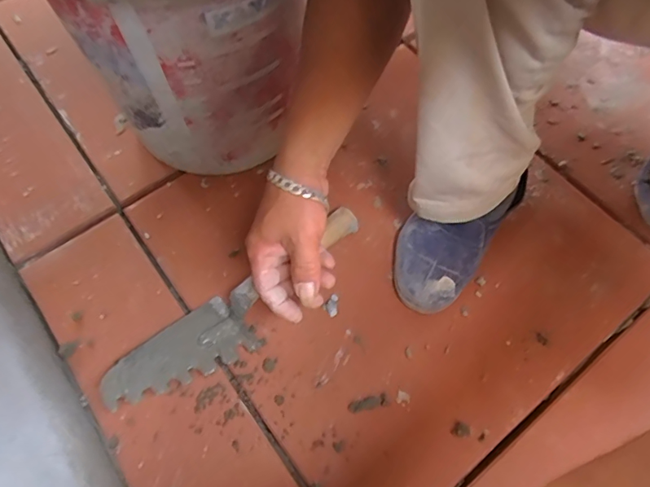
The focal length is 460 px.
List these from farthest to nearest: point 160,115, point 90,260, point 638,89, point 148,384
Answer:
point 638,89 > point 90,260 > point 160,115 > point 148,384

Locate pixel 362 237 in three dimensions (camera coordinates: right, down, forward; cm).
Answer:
(4.7, -0.8, 58.4)

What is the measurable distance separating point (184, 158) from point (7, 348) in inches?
11.56

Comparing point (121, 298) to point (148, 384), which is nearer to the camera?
point (148, 384)

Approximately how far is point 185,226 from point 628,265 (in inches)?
22.19

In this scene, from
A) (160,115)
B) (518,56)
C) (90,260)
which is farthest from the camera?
(90,260)

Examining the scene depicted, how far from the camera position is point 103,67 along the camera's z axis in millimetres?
483

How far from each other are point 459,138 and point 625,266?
336mm

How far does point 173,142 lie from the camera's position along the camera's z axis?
22.42 inches

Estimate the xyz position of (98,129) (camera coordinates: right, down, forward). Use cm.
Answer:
(-33.2, -16.6, 67.3)

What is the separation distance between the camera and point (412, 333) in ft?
1.748

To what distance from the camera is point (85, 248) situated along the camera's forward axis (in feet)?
1.911

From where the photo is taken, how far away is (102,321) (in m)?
0.537

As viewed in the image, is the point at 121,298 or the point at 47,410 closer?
the point at 47,410

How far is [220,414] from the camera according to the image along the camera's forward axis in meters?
0.491

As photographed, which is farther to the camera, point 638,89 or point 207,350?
point 638,89

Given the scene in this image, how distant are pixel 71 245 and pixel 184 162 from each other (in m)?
0.177

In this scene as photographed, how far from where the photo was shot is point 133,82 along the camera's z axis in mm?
478

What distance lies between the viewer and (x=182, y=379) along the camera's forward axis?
483mm

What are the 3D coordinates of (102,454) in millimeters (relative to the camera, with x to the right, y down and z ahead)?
(-225, 213, 464)

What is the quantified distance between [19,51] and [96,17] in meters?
0.465

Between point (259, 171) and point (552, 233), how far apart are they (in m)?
0.397

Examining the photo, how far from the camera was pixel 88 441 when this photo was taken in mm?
457
